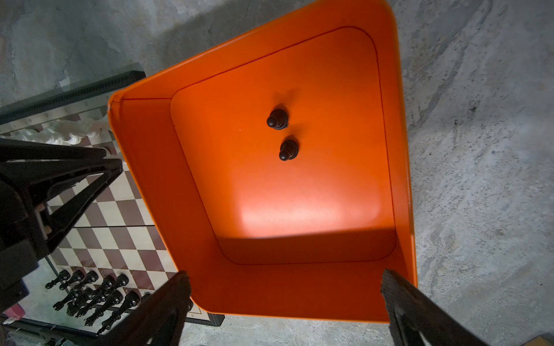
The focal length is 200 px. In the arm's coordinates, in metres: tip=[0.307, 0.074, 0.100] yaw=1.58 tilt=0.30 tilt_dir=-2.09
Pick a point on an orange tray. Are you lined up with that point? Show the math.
Orange tray: pixel (283, 236)
Where the gripper would land: (308, 197)
Error right in the image ≈ -0.023 m
Error up in the image ≈ -0.044 m
Image right, in the arm's axes = (cos(yaw), sin(yaw)) = (cos(1.58), sin(1.58)) = (-0.009, 1.000)
Image up, in the arm's axes = (-sin(yaw), cos(yaw)) = (-1.000, -0.009)
Move = error right * image right + error up * image up = -0.023 * (-0.009, 1.000) + (-0.044) * (-1.000, -0.009) = (0.044, -0.023) m
Goal = tip + move = (0.307, 0.074) + (0.044, -0.023) = (0.351, 0.051) m
Length of the move = sqrt(0.044^2 + (-0.023)^2) = 0.050 m
Lined up (within 0.02 m)? 0.050 >= 0.02, so no
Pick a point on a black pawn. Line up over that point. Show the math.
Black pawn: pixel (64, 275)
Where the gripper would land: (308, 197)
Error right in the image ≈ -0.365 m
Error up in the image ≈ -0.160 m
Image right, in the arm's axes = (cos(yaw), sin(yaw)) = (cos(1.58), sin(1.58)) = (-0.009, 1.000)
Image up, in the arm's axes = (-sin(yaw), cos(yaw)) = (-1.000, -0.009)
Move = error right * image right + error up * image up = -0.365 * (-0.009, 1.000) + (-0.160) * (-1.000, -0.009) = (0.163, -0.364) m
Goal = tip + move = (0.307, 0.074) + (0.163, -0.364) = (0.470, -0.290) m
Length of the move = sqrt(0.163^2 + (-0.364)^2) = 0.399 m
Lined up to begin with (within 0.02 m)? 0.399 >= 0.02, so no
